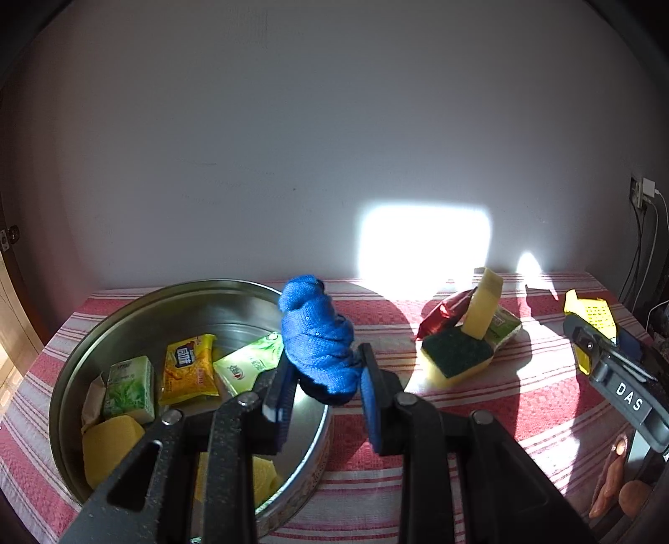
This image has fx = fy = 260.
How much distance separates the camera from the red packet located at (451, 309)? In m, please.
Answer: 0.229 m or so.
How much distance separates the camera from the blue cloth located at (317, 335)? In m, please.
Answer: 0.102 m or so.
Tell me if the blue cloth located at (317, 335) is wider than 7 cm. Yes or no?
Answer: No
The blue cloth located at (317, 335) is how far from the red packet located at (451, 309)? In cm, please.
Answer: Somewhere around 17.8 cm.
